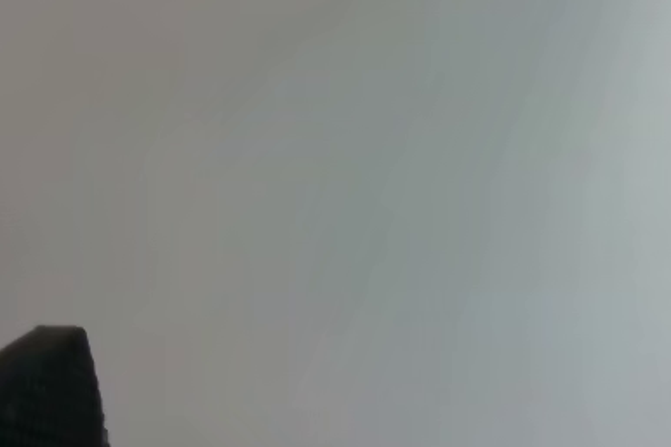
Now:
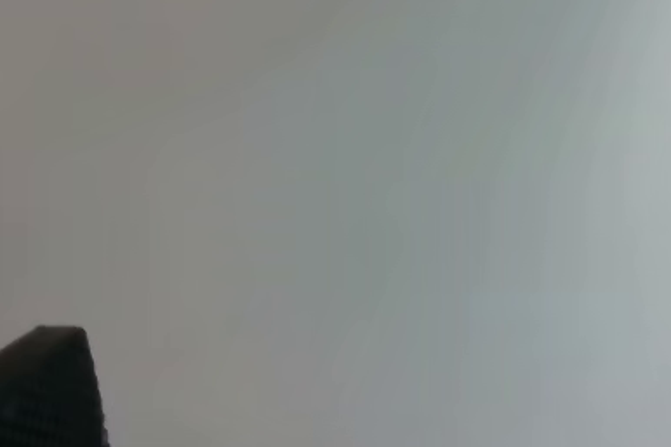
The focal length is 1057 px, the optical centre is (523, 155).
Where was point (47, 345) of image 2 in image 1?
on the gripper
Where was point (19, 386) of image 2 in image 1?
on the gripper
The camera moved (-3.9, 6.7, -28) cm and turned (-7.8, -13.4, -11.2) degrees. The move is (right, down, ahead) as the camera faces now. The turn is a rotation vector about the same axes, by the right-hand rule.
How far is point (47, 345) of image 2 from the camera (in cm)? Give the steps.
In image 1: it moves with the camera, so can't triangulate
Depth by eye ≈ 11.0 cm
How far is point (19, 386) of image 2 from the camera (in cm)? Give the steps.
In image 1: it moves with the camera, so can't triangulate
Depth by eye ≈ 10.1 cm
